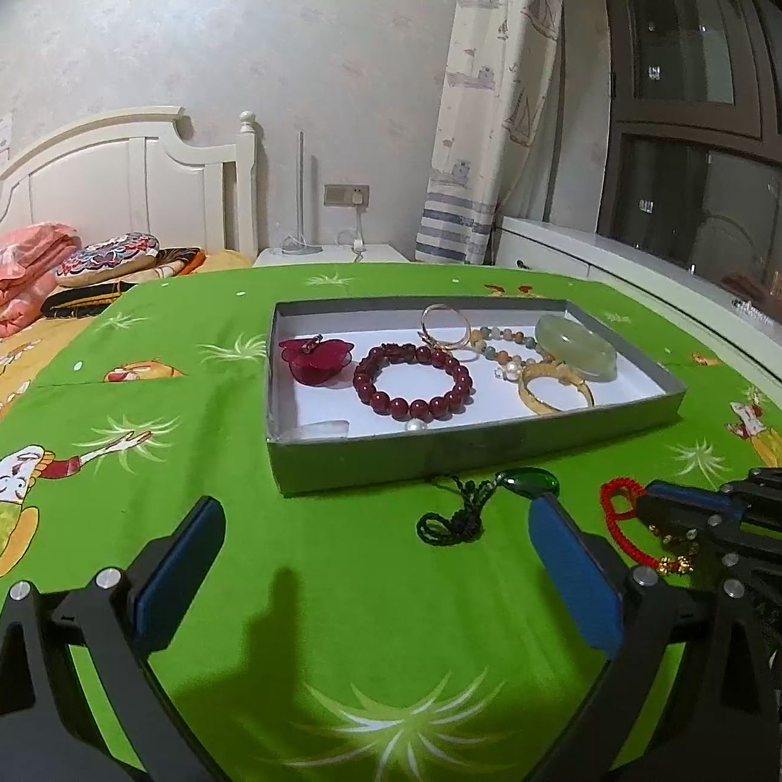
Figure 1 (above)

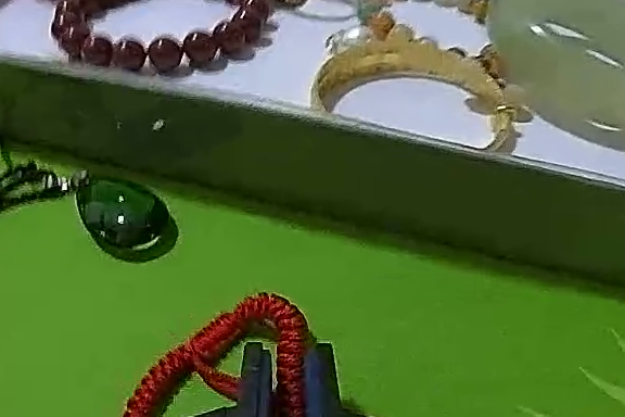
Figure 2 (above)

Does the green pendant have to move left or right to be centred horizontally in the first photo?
Left.
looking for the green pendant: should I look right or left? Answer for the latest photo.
Left.
